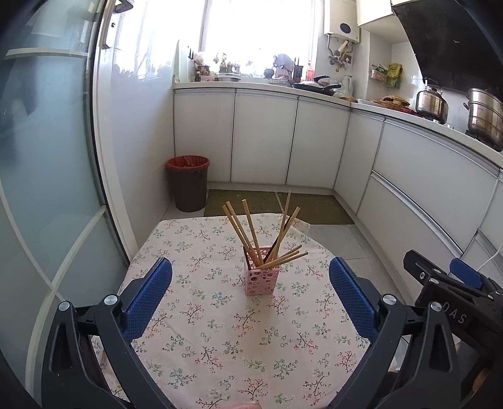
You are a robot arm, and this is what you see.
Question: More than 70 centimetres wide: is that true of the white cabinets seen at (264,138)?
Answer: no

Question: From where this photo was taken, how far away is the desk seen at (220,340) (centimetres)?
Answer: 32.8 centimetres

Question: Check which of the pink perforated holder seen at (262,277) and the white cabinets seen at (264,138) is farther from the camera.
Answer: the white cabinets

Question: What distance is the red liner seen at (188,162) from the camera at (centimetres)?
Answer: 120.7 centimetres

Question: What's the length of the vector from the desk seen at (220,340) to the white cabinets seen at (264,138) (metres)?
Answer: 1.169 metres

